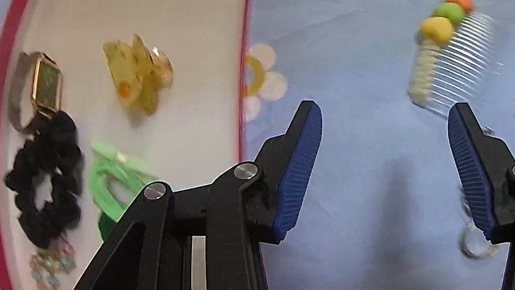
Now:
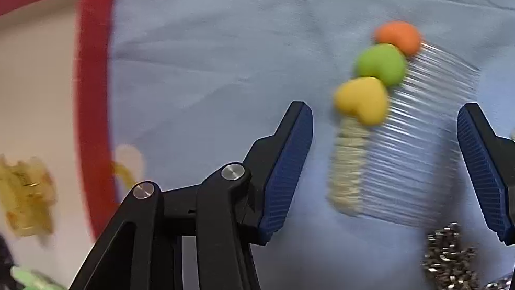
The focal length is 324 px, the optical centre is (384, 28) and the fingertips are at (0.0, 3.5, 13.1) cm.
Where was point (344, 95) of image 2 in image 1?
[427, 24]
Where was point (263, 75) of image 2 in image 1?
[373, 10]
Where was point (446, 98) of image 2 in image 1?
[487, 41]
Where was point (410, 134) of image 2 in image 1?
[464, 57]
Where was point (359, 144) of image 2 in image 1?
[433, 54]
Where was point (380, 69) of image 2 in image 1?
[449, 13]
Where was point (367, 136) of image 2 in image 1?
[438, 50]
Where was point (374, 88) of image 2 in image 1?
[445, 23]
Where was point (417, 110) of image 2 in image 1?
[469, 44]
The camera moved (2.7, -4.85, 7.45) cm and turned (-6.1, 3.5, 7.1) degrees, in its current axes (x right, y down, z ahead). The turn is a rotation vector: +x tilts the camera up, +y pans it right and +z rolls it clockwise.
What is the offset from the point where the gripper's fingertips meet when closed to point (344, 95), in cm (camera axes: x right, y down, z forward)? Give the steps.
Match in image 1: (427, 24)
Lens distortion: small
With the camera's turn undone = (427, 24) rotated by (6.1, -3.5, -7.1) degrees = (404, -15)
Shift in y = -15 - 95 = -110 px
Pixels from centre = -15 - 28 = -43 px
Depth = (focal length × move down - pixels from centre × move ahead) / shift = (324 × (-4.85) - (-43) × 7.45) / (-110) = (-1571.4 - (-320.35)) / (-110) = -1251.05 / (-110) = 11.4 cm
Right of the camera = (x - centre x) × depth / focal length = (344 - 384) × 11.4 / 324 = -1.4 cm
Down from the camera = (y - centre y) × depth / focal length = (95 - 28) × 11.4 / 324 = 2.4 cm
Offset = (right, down, depth) - fingertips = (-1.4, 2.4, 11.4) - (0.0, 3.5, 13.1) = (-1.4, -1.1, -1.7) cm
Would the fingertips close on that exact spot? maybe
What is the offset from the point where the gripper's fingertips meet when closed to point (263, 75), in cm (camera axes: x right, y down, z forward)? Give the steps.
Match in image 1: (373, 10)
Lens distortion: small
With the camera's turn undone = (373, 10) rotated by (6.1, -3.5, -7.1) degrees = (349, -22)
Shift in y = -22 - 75 = -97 px
Pixels from centre = -22 - 28 = -50 px
Depth = (focal length × move down - pixels from centre × move ahead) / shift = (324 × (-4.85) - (-50) × 7.45) / (-97) = (-1571.4 - (-372.5)) / (-97) = -1198.9 / (-97) = 12.4 cm
Right of the camera ≈ -4.9 cm
Down from the camera ≈ 1.9 cm
Offset = (right, down, depth) - fingertips = (-4.9, 1.9, 12.4) - (0.0, 3.5, 13.1) = (-4.9, -1.6, -0.7) cm
Would the fingertips close on that exact spot? maybe
